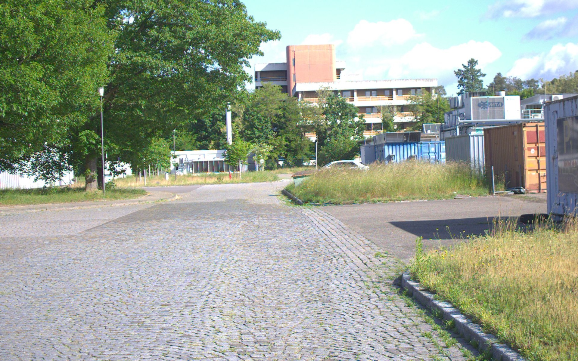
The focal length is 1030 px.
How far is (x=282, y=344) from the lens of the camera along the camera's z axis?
8796mm

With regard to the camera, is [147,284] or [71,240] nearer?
[147,284]

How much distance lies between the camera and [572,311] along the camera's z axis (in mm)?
8293

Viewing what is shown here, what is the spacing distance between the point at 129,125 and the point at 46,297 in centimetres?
4384

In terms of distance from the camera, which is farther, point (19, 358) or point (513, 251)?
point (513, 251)

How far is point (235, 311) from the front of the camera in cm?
1065

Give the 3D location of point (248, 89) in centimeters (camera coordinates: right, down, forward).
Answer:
(-198, -450, 5349)

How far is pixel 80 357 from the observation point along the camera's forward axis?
8.27 meters

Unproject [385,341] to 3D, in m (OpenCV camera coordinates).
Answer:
(0.86, 1.43, 9.01)

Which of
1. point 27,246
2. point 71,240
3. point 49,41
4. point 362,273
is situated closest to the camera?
point 362,273

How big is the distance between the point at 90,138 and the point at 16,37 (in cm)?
1561

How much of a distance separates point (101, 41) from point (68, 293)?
32.8 meters

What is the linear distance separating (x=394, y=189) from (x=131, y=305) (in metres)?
26.7

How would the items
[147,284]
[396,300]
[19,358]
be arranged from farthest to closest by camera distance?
1. [147,284]
2. [396,300]
3. [19,358]

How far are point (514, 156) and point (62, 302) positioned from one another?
30.8m

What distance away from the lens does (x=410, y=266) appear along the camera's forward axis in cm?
1494

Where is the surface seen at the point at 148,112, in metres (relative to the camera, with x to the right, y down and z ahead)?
(-6.96, -3.21, 51.77)

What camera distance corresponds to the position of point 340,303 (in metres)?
11.3

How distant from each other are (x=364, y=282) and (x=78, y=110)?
99.7 feet

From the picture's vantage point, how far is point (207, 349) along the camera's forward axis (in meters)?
8.35

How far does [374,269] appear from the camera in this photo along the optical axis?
1486 cm

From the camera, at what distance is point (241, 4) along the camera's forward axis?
52415 mm

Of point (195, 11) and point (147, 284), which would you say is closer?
point (147, 284)
